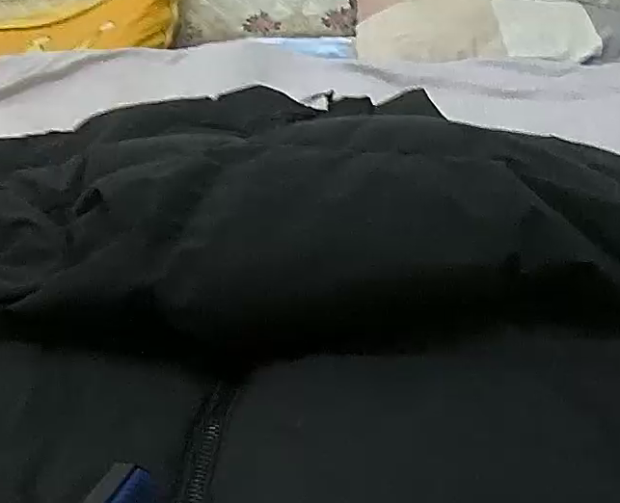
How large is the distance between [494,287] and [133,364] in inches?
6.51

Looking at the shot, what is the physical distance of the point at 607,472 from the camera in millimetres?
201

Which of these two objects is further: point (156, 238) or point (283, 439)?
point (156, 238)

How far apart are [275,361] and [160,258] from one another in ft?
0.218

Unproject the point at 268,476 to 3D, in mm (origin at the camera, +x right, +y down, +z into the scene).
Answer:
(-17, 81, 204)

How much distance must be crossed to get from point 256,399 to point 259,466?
0.035 metres

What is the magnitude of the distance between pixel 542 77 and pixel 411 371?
65.2 cm

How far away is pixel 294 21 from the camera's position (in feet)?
3.816

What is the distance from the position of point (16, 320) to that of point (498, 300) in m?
0.254

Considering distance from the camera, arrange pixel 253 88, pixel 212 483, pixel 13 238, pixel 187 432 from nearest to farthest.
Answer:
pixel 212 483 < pixel 187 432 < pixel 13 238 < pixel 253 88

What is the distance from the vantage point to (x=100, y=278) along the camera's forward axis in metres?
0.256

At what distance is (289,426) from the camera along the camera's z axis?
224 millimetres

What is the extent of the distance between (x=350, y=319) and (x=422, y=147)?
86 millimetres

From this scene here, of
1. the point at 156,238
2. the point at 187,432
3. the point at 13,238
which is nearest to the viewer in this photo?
the point at 187,432

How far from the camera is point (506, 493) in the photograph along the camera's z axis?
0.193m

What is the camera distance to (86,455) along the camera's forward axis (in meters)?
0.217

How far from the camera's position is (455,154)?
0.860ft

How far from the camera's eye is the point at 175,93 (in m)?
0.730

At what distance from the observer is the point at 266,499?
19.5 cm

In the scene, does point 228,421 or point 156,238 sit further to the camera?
point 156,238

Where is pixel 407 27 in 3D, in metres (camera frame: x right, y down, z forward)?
(0.148, -0.368, 0.913)

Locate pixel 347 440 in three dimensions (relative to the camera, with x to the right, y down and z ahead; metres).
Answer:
(0.013, 0.071, 0.215)

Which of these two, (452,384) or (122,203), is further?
(122,203)
